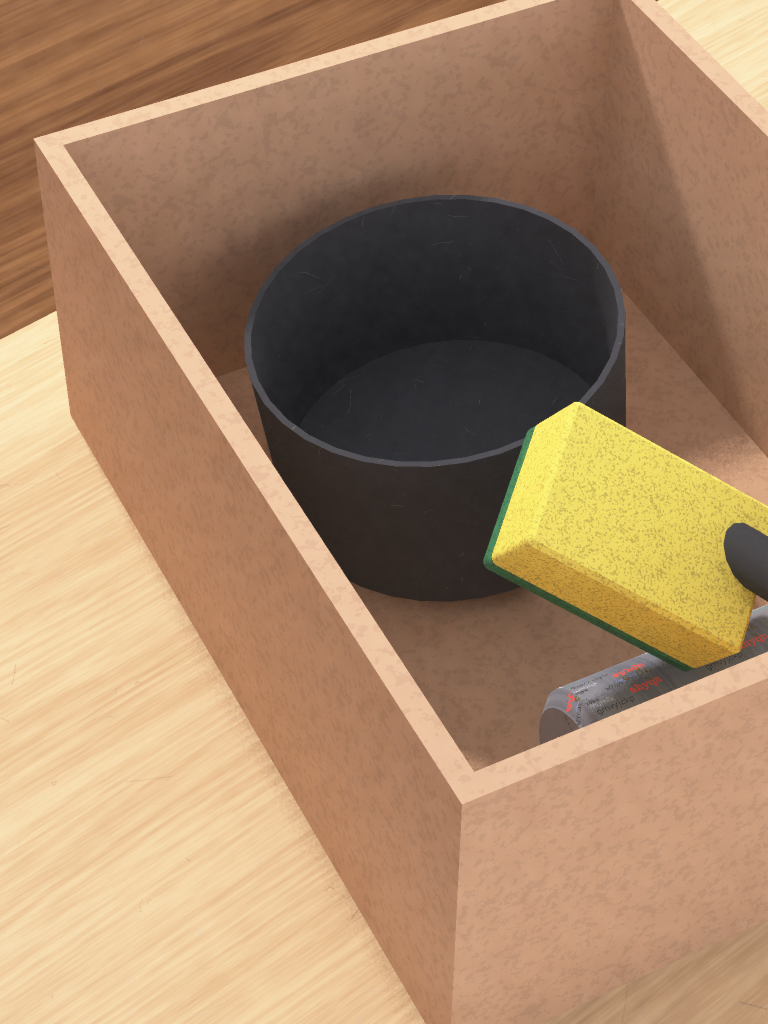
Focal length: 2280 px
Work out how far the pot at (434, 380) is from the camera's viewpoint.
About 44.0 inches.
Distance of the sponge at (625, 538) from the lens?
About 34.4 inches.
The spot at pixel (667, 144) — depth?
About 43.0 inches.
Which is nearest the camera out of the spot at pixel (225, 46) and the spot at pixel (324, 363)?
The spot at pixel (324, 363).
